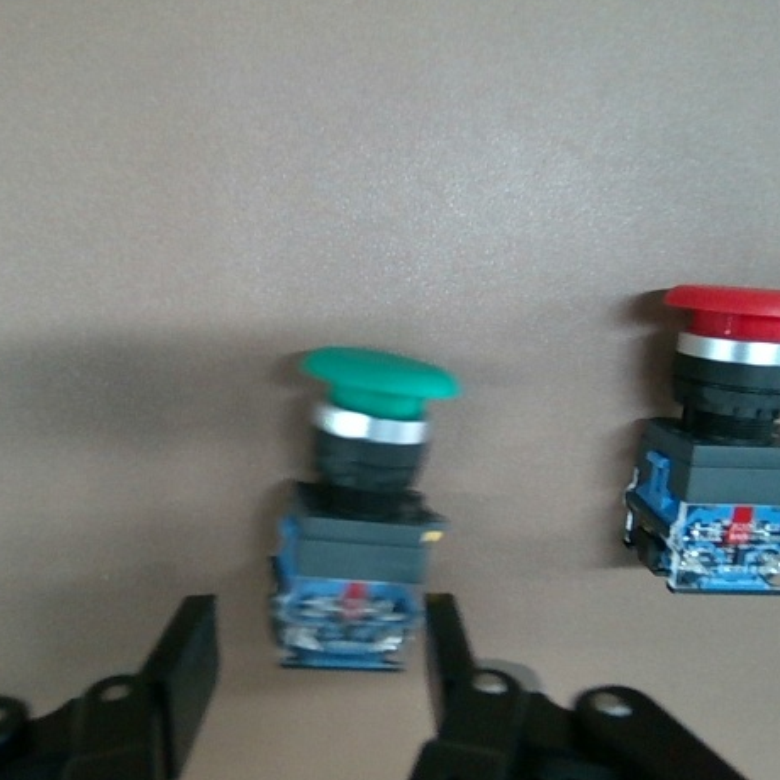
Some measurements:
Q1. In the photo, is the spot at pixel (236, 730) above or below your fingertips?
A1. below

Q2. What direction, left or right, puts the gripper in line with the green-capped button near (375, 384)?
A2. right

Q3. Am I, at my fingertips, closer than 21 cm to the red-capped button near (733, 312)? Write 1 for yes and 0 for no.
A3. 1

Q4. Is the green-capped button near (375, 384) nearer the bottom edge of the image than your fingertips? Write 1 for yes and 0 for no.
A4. 0

